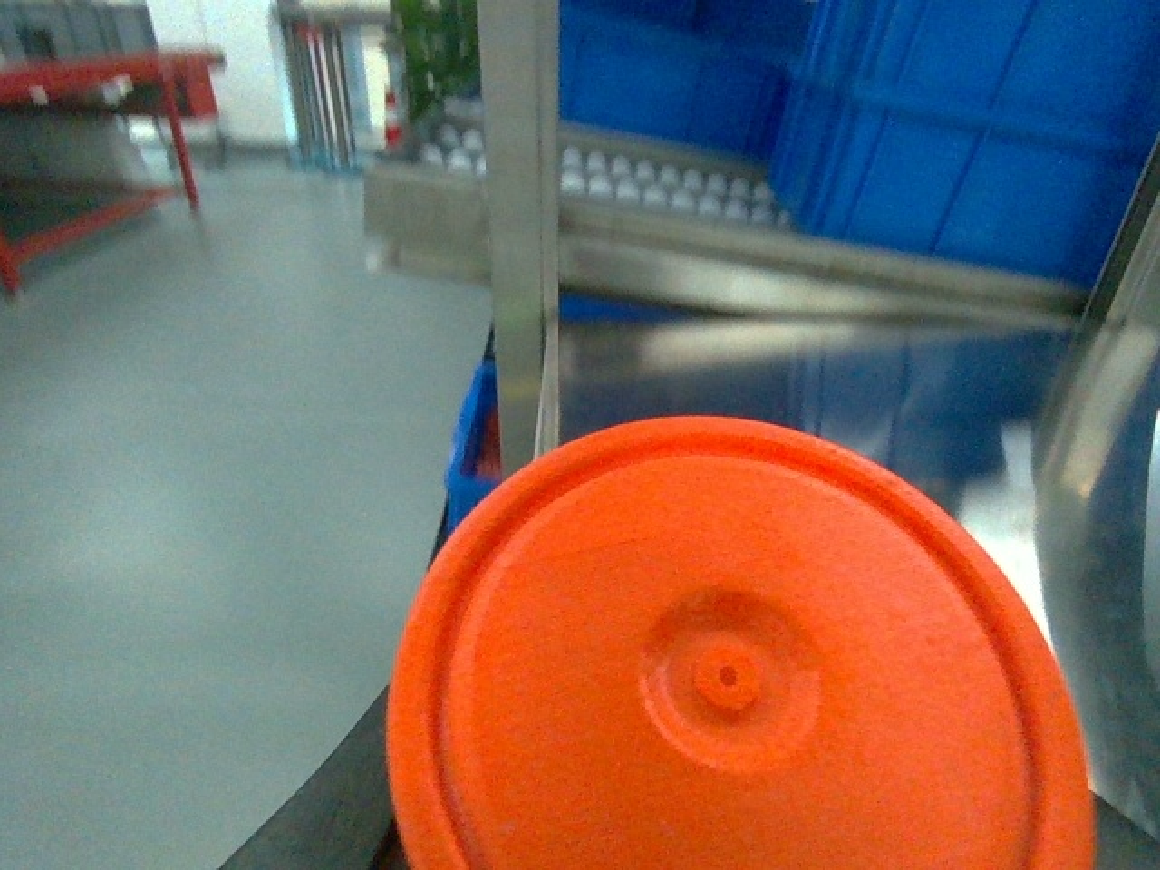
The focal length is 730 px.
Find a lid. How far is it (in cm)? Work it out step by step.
Location: (707, 644)
Edges: (403, 644), (1044, 644)
Size in pixels = 1044 - 403 = 641 px
True size: about 5.8 cm
Depth = focal length * true size / size in pixels = 730 * 5.8 / 641 = 6.6 cm
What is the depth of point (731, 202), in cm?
99.9
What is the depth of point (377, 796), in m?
0.068
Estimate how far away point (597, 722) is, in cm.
6.7
